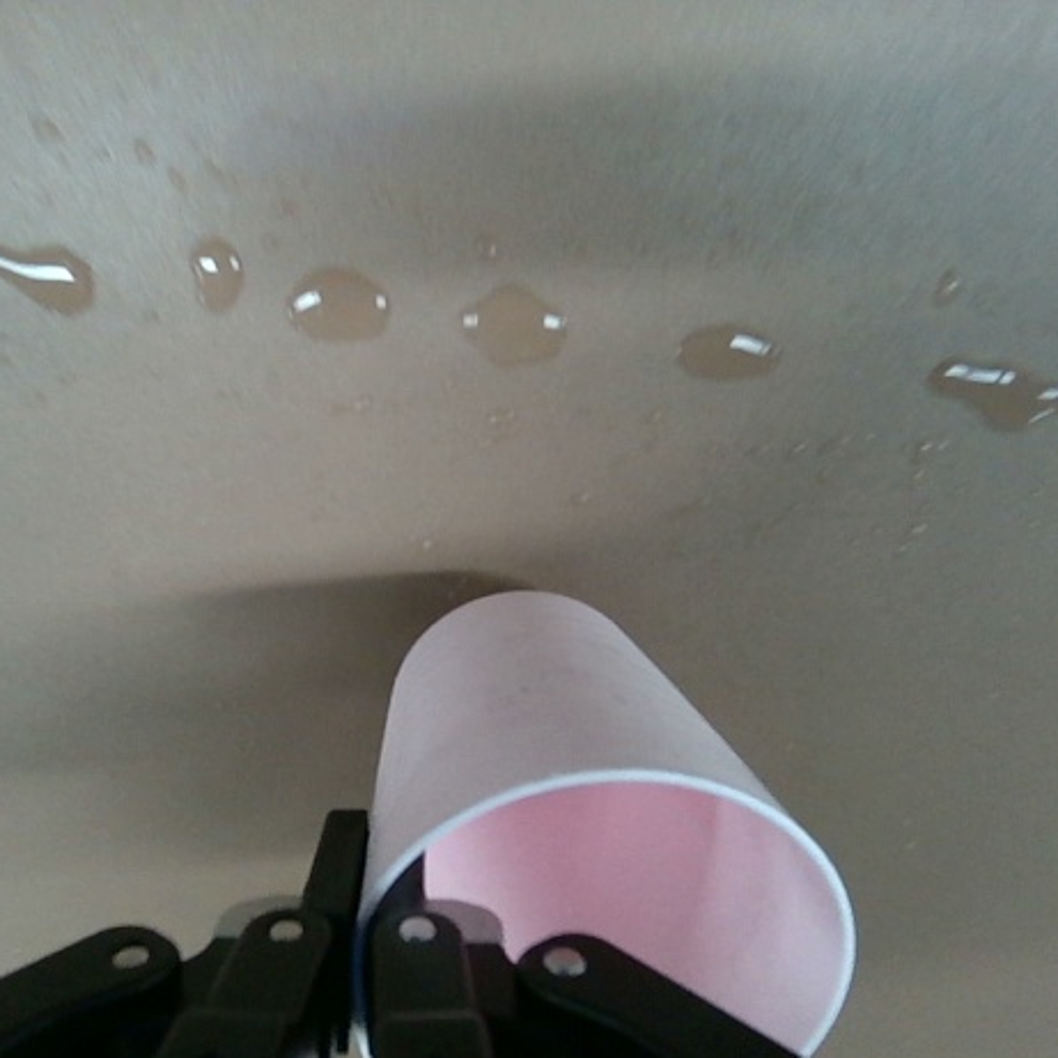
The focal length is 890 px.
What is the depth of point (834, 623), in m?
0.221
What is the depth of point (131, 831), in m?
0.234
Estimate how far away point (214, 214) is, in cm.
17.6
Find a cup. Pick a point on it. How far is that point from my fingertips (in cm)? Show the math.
Where the fingertips would meet: pixel (373, 897), depth ≈ 16.4 cm
Cup: pixel (607, 815), depth ≈ 21.0 cm
Forward = object depth − fingertip depth = 21.0 − 16.4 = 4.6 cm
Right of the fingertips ≈ 5.2 cm
Down from the fingertips ≈ -0.2 cm
Straight-line distance = √(forward² + right² + down²) = √(4.6² + 5.2² + (-0.2)²) = 6.9 cm
